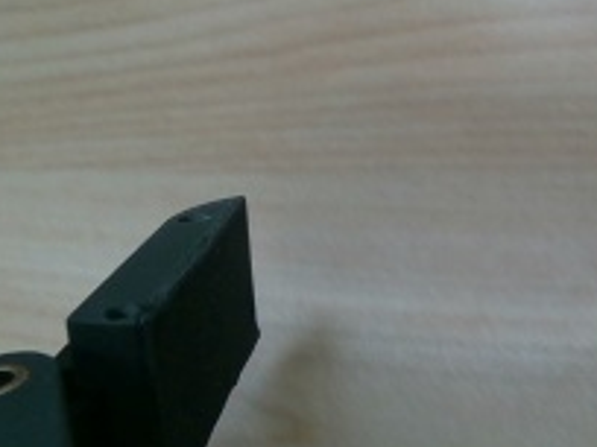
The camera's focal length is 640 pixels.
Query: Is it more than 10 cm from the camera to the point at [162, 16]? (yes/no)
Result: Yes.
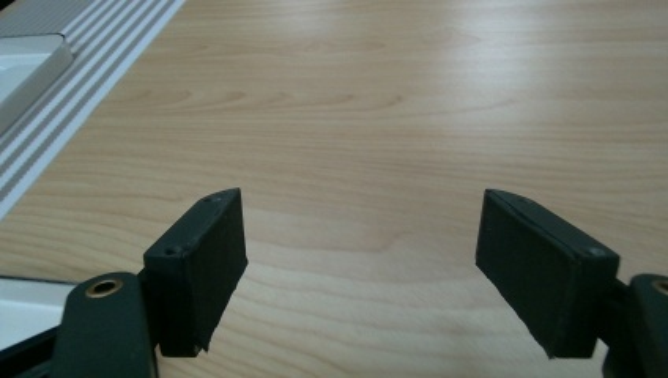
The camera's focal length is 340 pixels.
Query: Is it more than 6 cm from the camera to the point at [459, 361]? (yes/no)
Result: Yes.
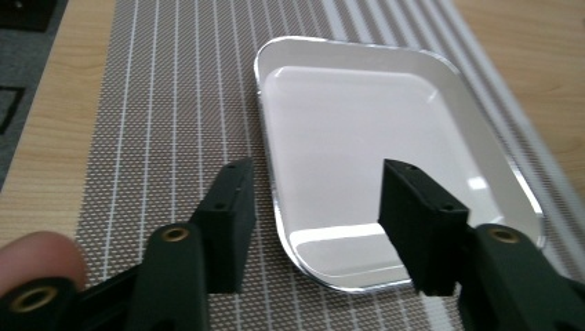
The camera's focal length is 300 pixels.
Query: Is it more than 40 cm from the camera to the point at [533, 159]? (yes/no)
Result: No.
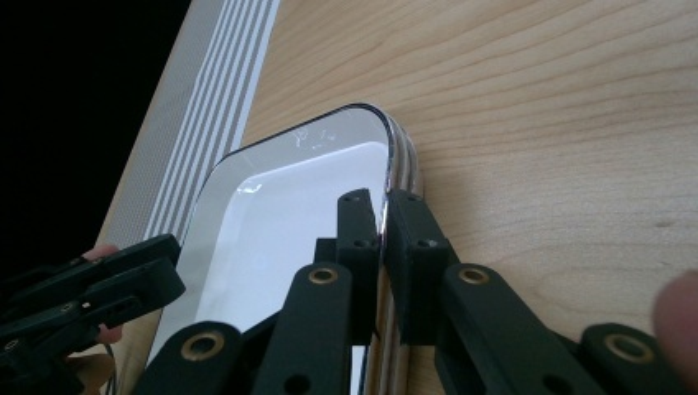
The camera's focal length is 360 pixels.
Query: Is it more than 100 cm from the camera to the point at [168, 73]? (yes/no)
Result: No.
